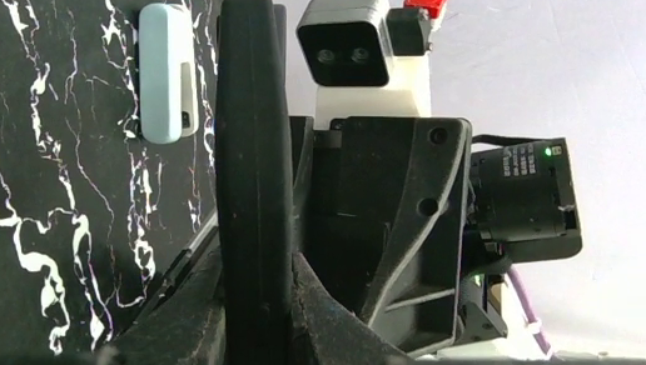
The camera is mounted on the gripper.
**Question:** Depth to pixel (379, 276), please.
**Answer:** The camera is 8.2 in from pixel (379, 276).

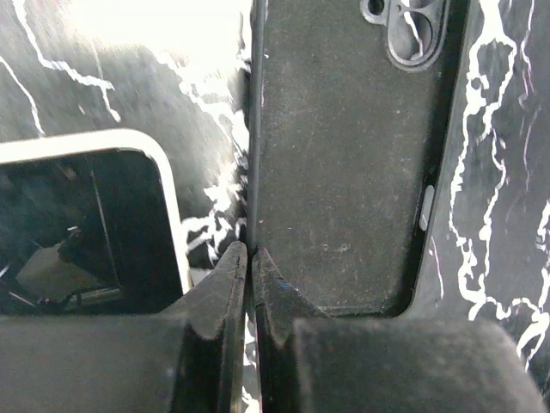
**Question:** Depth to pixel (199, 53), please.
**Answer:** The camera is 4.9 in from pixel (199, 53).

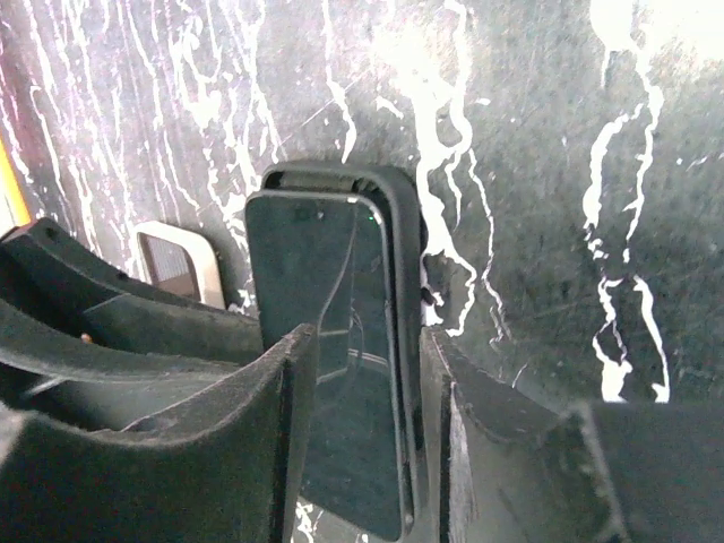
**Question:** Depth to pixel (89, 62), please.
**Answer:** The camera is 11.8 in from pixel (89, 62).

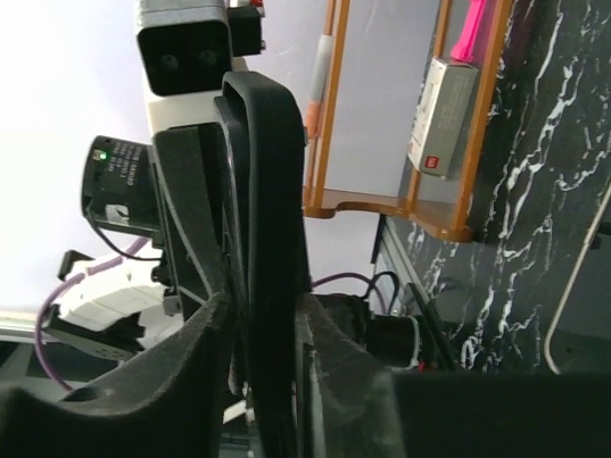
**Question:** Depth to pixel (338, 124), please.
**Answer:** The camera is 31.2 in from pixel (338, 124).

